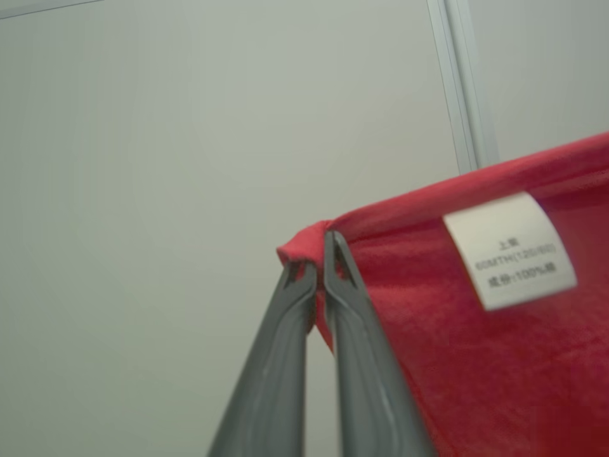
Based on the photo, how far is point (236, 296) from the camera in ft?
1.596

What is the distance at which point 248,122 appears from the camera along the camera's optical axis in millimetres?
507

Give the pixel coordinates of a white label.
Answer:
(510, 251)

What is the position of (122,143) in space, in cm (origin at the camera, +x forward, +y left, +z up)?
(51.6, 29.6, 13.9)

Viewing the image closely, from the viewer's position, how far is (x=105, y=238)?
0.508 metres

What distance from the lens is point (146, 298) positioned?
1.630 feet

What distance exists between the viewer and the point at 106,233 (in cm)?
50.9

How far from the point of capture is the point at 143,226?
1.658 ft

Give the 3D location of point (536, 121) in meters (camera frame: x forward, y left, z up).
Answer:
(0.460, -0.370, 0.171)

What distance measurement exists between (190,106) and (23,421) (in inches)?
22.55

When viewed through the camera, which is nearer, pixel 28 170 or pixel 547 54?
pixel 547 54

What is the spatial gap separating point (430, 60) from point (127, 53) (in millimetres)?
506

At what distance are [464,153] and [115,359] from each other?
63.5cm

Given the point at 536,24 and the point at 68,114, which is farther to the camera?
the point at 68,114

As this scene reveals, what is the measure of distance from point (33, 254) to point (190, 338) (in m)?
0.293

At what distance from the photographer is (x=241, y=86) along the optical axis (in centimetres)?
51.1

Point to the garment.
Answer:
(555, 355)

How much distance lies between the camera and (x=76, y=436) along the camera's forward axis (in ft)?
1.622

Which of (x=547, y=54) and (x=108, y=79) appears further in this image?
(x=108, y=79)
